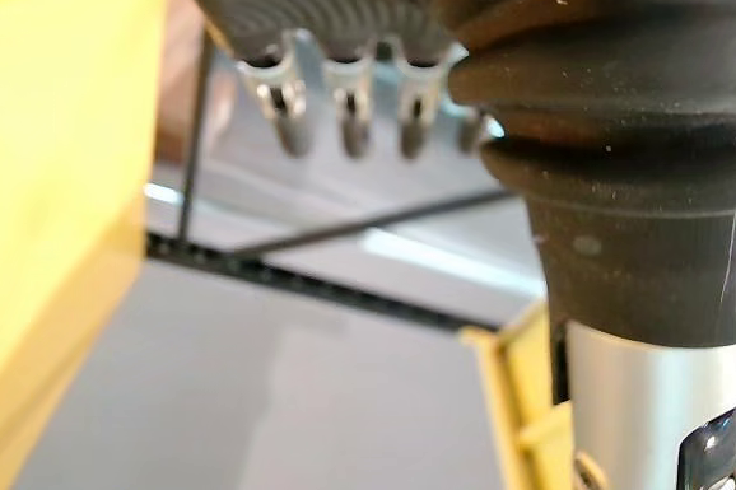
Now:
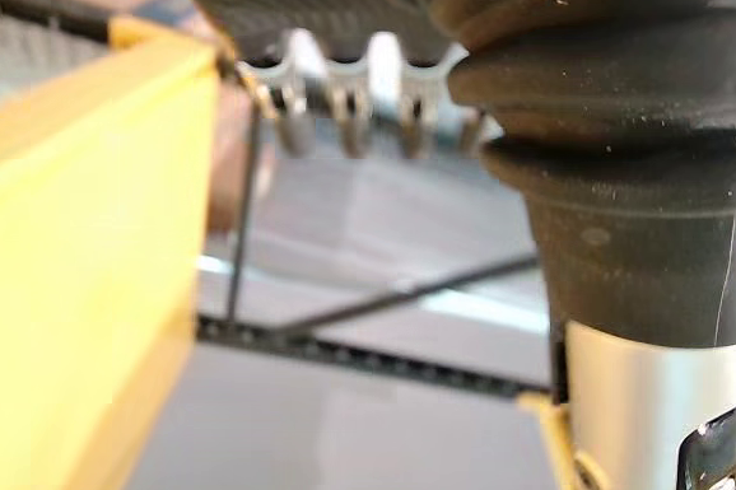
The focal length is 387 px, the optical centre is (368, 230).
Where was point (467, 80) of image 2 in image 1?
on the gripper
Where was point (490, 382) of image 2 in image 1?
[437, 317]
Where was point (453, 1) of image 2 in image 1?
on the gripper
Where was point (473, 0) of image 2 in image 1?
on the gripper
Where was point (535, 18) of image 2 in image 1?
on the gripper
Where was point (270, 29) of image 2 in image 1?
on the gripper
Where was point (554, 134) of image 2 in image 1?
on the gripper
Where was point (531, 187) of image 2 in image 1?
on the gripper
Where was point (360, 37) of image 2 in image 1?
on the gripper
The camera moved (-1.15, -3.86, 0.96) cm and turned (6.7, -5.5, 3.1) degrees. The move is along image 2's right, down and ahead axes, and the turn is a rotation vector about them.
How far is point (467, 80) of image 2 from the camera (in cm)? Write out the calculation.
In image 1: it moves with the camera, so can't triangulate
Depth ≈ 7.0 cm
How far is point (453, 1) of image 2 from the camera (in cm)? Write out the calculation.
In image 1: it moves with the camera, so can't triangulate
Depth ≈ 6.7 cm
